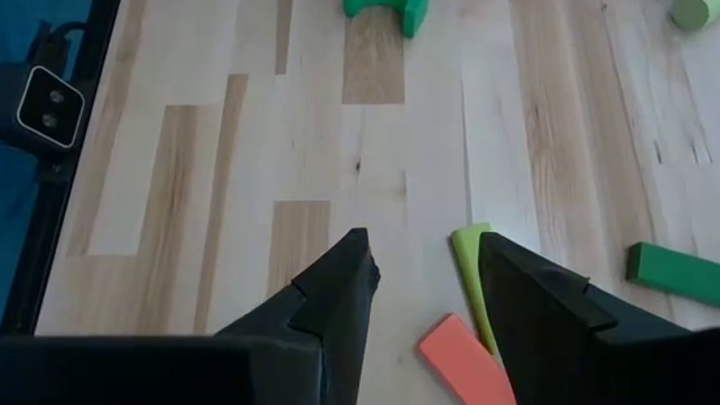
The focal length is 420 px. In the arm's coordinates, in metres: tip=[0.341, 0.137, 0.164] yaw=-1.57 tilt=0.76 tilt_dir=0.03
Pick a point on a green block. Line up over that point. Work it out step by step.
Green block: at (664, 270)
Going straight down, the gripper lands at: (411, 308)
Error right in the picture ≈ 0.155 m
Error up in the picture ≈ 0.021 m
Picture right, in the arm's axes = (cos(yaw), sin(yaw)) = (cos(-1.57), sin(-1.57)) = (0.001, -1.000)
Picture up, in the arm's axes = (-sin(yaw), cos(yaw)) = (1.000, 0.001)
Move = error right * picture right + error up * picture up = 0.155 * (0.001, -1.000) + 0.021 * (1.000, 0.001) = (0.021, -0.155) m
New position = tip + move = (0.341, 0.137) + (0.021, -0.155) = (0.362, -0.018) m
Length of the move = sqrt(0.021^2 + (-0.155)^2) = 0.156 m
Lined up to begin with (within 0.02 m)? 0.156 >= 0.02, so no
